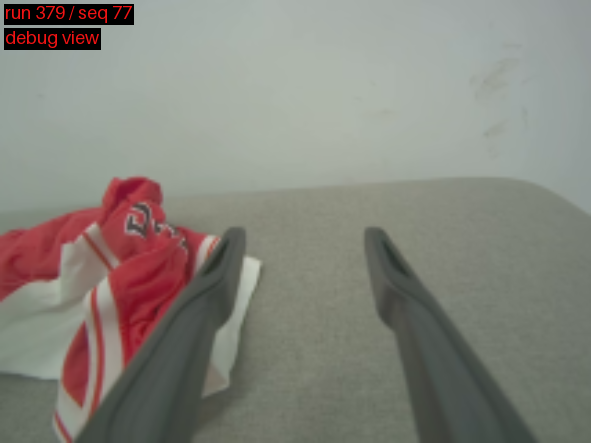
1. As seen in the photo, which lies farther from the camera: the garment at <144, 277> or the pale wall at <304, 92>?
The pale wall.
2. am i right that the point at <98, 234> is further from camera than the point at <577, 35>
No.
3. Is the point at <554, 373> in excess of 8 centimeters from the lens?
Yes.
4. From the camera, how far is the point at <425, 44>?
49.3 centimeters.
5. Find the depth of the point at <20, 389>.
20.5 centimeters.
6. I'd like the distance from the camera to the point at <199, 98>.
55.5 centimeters.
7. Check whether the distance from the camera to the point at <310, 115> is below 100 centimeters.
Yes.
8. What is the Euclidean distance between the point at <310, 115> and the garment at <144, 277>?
44.8 centimeters.
